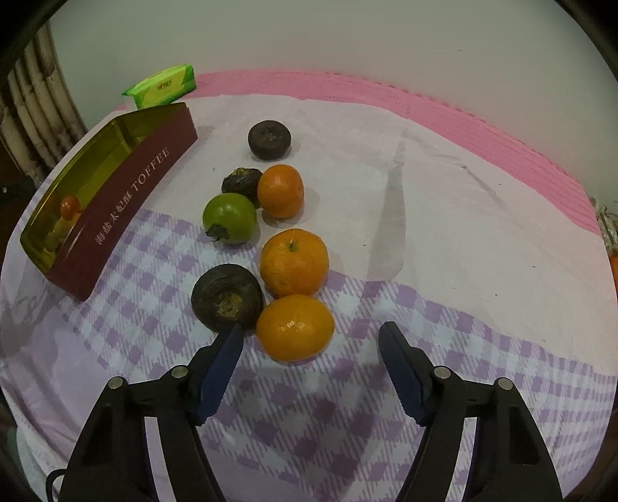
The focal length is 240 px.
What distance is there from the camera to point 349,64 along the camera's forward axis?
31.7 centimetres

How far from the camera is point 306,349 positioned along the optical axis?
109mm

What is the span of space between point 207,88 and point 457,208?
0.459 m

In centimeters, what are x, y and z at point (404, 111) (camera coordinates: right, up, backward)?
(13.6, 21.7, -27.3)

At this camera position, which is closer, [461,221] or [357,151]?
[461,221]

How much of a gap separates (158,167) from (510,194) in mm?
393

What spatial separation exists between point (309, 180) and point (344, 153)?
0.172 feet

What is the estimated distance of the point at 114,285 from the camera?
0.146 m

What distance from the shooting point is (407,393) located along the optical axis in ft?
0.245

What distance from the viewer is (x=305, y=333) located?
108 millimetres

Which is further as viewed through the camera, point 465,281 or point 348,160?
point 348,160

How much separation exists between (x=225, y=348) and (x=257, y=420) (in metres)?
0.056

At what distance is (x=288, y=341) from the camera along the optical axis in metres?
0.107

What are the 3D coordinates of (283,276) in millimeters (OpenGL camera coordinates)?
(-14, -8, -125)

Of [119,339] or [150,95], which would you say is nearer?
[119,339]

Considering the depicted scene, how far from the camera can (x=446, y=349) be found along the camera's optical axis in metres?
0.126

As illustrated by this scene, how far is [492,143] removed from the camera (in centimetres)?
25.7

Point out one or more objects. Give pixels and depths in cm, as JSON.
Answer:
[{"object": "dark fruit", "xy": [227, 297], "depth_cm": 12.1}, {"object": "green tomato", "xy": [230, 216], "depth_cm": 14.0}]
